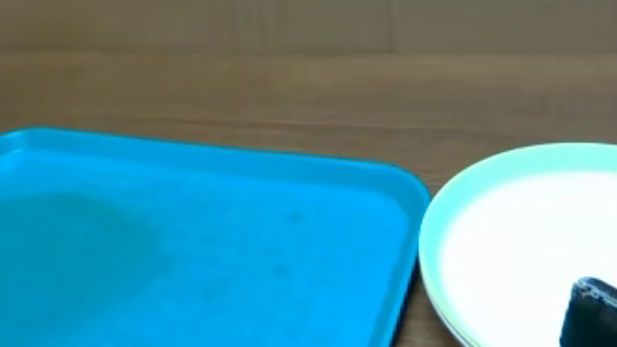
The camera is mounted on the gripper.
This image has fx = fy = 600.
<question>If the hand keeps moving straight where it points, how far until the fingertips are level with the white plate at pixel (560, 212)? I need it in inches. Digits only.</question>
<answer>8.8</answer>
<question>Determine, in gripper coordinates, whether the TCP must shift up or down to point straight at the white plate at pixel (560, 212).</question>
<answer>down</answer>
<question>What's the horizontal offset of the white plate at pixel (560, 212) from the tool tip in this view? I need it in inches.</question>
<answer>6.7 right</answer>
